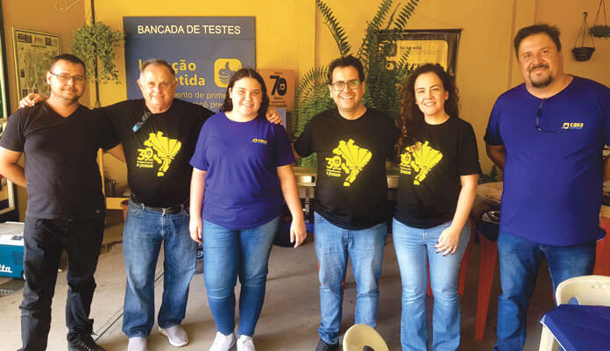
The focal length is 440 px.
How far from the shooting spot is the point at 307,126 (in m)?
2.08

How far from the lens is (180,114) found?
6.84ft

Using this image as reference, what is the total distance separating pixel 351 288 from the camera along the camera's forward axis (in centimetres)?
309

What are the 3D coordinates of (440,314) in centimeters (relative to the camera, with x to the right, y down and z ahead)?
(59, 60, 191)

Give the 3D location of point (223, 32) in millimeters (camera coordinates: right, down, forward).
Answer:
(-833, -1447, 4473)

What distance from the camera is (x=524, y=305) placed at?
192cm

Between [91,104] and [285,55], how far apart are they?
2.13m

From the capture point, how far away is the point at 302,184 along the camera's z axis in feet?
9.14

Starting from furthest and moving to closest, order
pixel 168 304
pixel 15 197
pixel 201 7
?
1. pixel 201 7
2. pixel 15 197
3. pixel 168 304

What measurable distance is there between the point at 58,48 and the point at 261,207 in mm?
3319

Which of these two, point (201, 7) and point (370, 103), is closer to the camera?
point (370, 103)

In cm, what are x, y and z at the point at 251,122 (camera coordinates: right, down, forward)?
(-23, -23, 192)

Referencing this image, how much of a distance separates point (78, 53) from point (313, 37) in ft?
7.40

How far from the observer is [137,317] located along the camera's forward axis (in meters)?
2.19

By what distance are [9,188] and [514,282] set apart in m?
3.71

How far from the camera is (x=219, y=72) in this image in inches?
179

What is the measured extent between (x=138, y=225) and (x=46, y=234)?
0.37 metres

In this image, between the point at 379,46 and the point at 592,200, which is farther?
the point at 379,46

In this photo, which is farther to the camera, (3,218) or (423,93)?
(3,218)

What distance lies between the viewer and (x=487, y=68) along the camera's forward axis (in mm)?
4367

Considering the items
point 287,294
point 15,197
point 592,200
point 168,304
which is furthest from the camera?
point 15,197

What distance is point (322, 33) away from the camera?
4434mm

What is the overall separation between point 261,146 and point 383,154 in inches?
21.1
